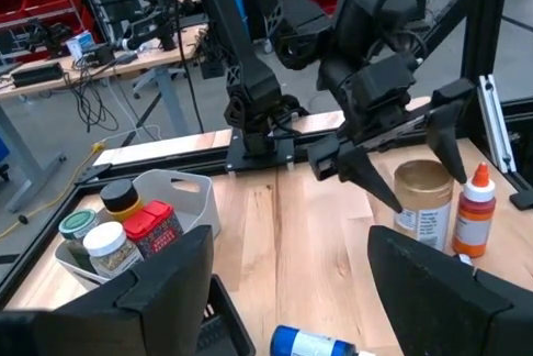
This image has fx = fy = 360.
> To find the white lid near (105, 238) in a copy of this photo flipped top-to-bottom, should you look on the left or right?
Left
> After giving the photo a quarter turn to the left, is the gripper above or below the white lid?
Above
